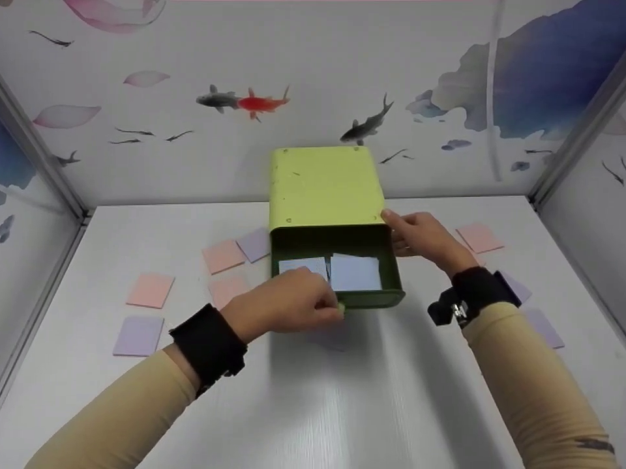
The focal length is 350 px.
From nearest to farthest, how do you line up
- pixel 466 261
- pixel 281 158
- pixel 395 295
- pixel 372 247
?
pixel 466 261, pixel 395 295, pixel 372 247, pixel 281 158

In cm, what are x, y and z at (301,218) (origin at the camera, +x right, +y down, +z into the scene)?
(-1.9, -2.5, 55.1)

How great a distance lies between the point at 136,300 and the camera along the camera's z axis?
2.279 feet

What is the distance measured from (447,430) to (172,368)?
1.543ft

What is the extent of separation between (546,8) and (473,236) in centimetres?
45.1

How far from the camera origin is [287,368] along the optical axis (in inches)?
24.16

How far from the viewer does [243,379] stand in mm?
589

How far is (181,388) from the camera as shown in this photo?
0.307 m

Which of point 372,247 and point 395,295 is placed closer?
point 395,295

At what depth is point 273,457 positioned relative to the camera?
1.683 feet

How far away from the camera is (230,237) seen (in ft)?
2.641

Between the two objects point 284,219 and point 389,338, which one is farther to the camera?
point 389,338

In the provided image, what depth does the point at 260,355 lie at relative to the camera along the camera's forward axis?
24.49 inches

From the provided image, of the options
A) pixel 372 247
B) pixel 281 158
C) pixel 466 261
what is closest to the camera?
pixel 466 261

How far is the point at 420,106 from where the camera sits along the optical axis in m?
0.755

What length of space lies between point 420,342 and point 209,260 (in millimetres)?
467

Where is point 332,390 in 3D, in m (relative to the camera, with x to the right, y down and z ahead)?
(0.033, 0.266, 0.595)

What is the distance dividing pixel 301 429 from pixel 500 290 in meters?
0.358

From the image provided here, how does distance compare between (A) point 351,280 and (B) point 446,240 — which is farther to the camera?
(A) point 351,280

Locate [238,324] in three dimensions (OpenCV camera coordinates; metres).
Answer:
(-0.076, 0.091, 0.348)

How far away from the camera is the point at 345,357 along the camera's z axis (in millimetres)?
637

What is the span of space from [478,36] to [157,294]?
793 millimetres

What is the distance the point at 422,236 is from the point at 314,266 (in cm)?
17.3
